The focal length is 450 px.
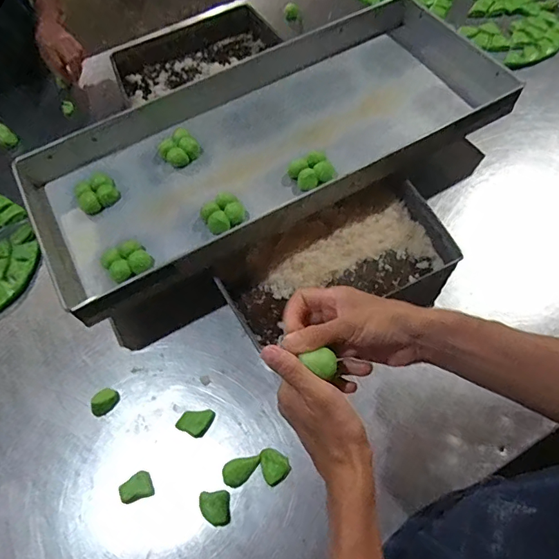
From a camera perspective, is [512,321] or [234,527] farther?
[512,321]

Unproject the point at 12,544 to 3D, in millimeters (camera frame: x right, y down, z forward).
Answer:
(-350, 347, 597)

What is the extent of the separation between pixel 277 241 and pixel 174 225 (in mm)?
176

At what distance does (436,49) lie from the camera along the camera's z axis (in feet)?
2.82

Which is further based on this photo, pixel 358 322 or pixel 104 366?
pixel 104 366

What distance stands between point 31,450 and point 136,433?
150 millimetres

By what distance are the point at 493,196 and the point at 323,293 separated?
52.9cm

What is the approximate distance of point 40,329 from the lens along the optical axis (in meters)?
0.76

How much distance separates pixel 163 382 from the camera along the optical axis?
700 mm

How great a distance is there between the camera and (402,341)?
412mm

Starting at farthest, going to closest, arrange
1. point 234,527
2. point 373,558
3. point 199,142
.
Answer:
point 199,142 → point 234,527 → point 373,558

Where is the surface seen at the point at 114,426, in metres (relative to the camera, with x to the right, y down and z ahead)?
(-0.243, 0.217, 0.670)

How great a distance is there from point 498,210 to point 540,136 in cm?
18.8

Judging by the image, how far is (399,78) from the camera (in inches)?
34.17

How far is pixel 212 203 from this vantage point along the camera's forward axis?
737 millimetres

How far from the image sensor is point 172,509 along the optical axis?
60.5 centimetres

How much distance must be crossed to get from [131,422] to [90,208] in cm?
36.0

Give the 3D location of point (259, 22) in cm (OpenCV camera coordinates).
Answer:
(-4.5, -58.9, 104.5)

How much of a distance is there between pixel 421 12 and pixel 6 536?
1.11m

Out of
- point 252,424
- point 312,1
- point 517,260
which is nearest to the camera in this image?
point 252,424

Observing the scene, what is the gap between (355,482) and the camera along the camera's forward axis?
14.09 inches

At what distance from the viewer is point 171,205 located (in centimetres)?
79.2

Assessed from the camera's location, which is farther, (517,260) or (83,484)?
(517,260)
